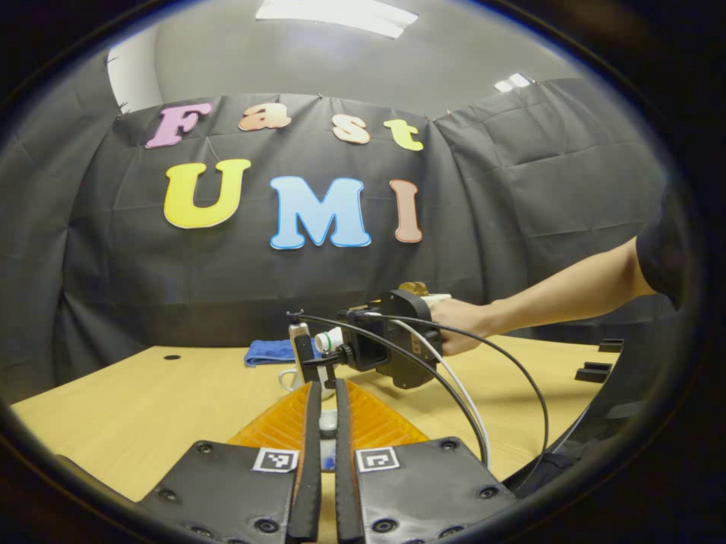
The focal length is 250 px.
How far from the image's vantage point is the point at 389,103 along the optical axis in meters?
1.285

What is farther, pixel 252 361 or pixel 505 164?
pixel 505 164

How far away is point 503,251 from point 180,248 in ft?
4.566

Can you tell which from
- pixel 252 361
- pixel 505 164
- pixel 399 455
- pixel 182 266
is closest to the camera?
pixel 399 455

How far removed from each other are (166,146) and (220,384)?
1.213 metres

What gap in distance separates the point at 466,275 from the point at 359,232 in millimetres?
586

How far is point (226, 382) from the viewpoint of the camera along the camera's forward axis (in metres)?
0.461

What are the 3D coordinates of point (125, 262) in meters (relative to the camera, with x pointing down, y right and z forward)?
(-0.057, -0.916, 0.597)

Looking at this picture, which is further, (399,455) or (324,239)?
(324,239)

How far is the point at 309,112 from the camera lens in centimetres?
105.7

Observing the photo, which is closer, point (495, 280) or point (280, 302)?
point (280, 302)

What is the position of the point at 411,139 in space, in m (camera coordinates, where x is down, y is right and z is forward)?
(-0.915, 0.335, 1.256)

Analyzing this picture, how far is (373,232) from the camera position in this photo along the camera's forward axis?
103.3cm

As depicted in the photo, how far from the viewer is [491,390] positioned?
0.396 m

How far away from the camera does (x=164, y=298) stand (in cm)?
68.1

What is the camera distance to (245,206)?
2.766 feet

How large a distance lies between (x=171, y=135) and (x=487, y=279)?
70.43 inches

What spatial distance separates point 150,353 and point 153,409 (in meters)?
0.492

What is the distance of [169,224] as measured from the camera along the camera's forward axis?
2.309 feet

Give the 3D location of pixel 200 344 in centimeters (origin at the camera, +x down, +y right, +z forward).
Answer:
(32.3, -61.8, 73.8)

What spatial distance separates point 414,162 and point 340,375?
1.256 m

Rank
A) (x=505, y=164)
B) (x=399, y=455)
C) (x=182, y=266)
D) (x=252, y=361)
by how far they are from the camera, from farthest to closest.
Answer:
(x=505, y=164) > (x=182, y=266) > (x=252, y=361) > (x=399, y=455)

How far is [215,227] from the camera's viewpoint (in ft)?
2.576
